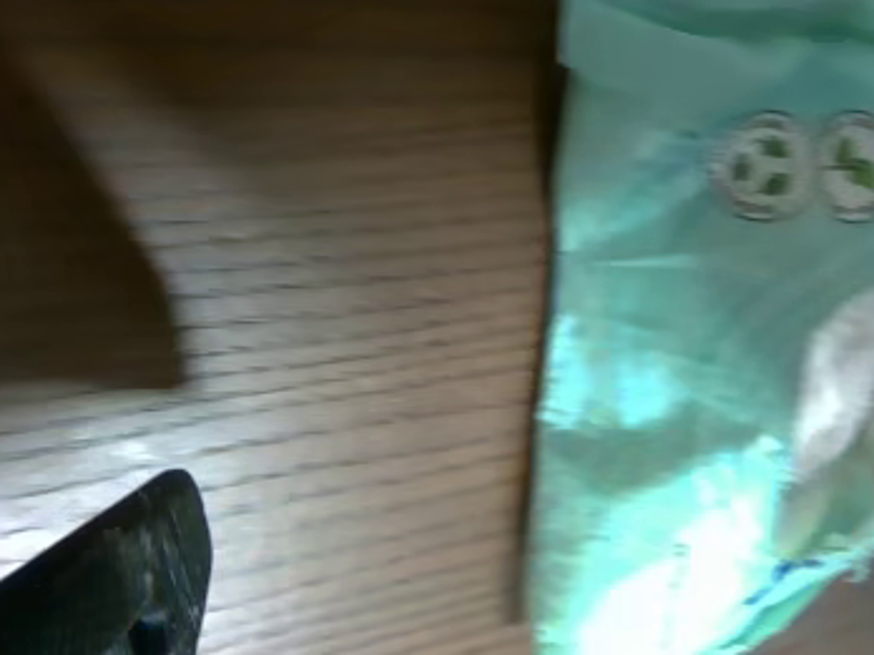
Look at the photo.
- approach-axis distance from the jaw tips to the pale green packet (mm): 50
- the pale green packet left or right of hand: right
